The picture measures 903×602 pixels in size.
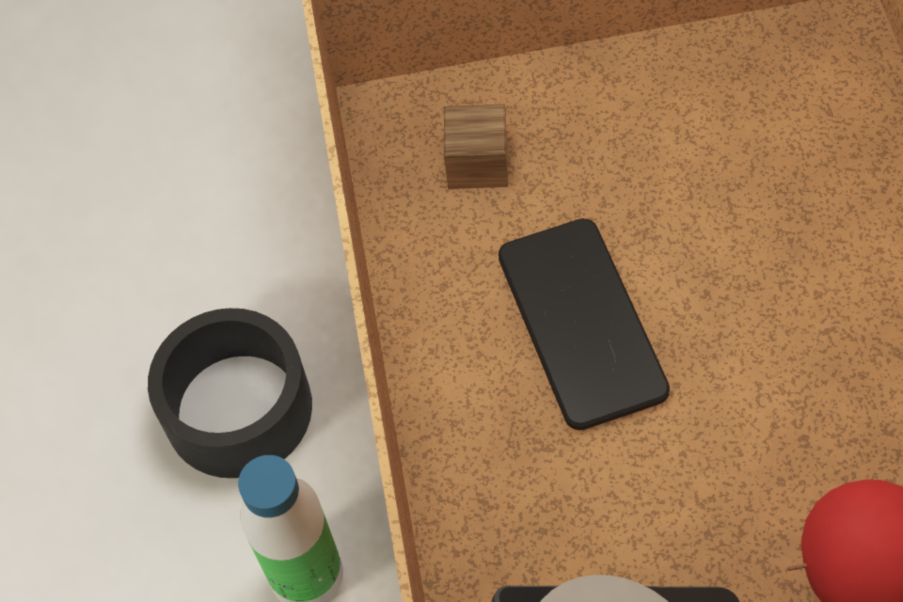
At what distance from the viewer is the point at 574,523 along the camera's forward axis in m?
0.950

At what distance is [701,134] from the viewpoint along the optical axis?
3.546ft

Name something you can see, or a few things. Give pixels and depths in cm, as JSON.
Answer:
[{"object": "bottle", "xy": [288, 531], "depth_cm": 84.4}]

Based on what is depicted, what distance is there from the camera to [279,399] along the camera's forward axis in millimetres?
953

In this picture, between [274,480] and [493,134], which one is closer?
[274,480]

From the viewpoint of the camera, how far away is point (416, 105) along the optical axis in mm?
1109

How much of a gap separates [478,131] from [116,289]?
262 millimetres

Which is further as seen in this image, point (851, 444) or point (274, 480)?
point (851, 444)

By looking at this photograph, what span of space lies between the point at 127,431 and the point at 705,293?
37.9cm

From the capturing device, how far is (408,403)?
39.23 inches

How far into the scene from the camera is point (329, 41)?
1.078 metres

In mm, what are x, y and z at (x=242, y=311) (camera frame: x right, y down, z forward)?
(-130, 7, 985)

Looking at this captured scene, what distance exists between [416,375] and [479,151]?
0.154 metres

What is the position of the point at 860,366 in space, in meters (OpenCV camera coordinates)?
(0.254, 0.041, 0.988)

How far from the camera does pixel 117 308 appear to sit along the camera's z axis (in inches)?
41.28

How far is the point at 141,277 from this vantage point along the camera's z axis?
1059 mm

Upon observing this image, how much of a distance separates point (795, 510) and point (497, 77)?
0.372 m

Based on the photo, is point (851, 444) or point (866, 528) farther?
point (851, 444)
